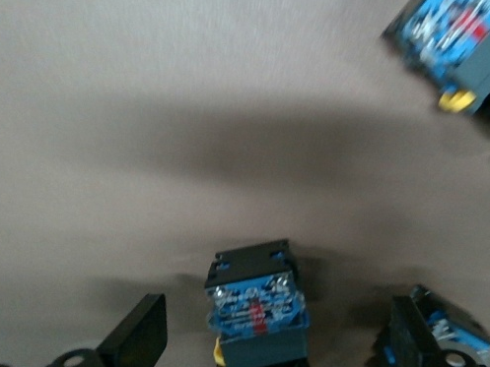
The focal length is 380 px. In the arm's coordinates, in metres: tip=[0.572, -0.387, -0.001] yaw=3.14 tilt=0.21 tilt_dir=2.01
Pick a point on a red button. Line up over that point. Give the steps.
Red button: at (256, 319)
Where the gripper would land: (279, 303)
Gap right in the image ≈ -0.009 m
Gap up in the image ≈ 0.006 m, ignoring height (the point only appears below the landing spot because of the viewpoint)
Image right, in the arm's axes = (cos(yaw), sin(yaw)) = (cos(3.14), sin(3.14)) = (-1.000, 0.002)
Image up, in the arm's axes = (-sin(yaw), cos(yaw)) = (-0.002, -1.000)
Move = gap right × image right + gap up × image up = -0.009 × (-1.000, 0.002) + 0.006 × (-0.002, -1.000) = (0.009, -0.006) m
New position = tip + move = (0.572, -0.387) + (0.009, -0.006) = (0.581, -0.393) m
Length of the move = √(0.009² + (-0.006)²) = 0.011 m
Lined up before moving (within 0.02 m)? 0.011 < 0.02, so yes
